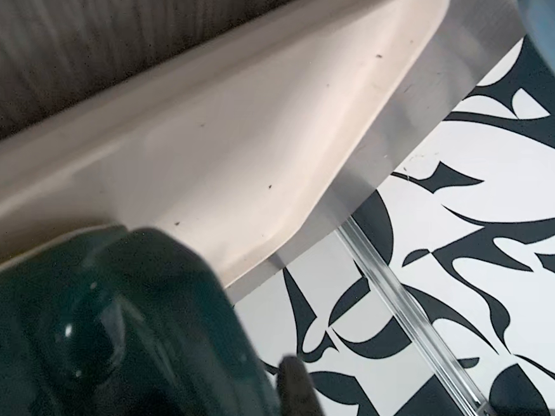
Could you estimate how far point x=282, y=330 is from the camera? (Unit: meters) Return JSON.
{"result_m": 0.823}
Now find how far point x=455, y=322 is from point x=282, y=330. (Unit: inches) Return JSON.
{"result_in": 11.7}
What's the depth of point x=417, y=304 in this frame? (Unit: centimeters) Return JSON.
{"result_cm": 85.3}
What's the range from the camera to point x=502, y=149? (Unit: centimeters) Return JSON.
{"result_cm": 50.4}
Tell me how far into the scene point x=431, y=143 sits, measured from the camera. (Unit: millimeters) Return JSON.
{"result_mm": 585}
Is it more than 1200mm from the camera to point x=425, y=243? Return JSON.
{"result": false}
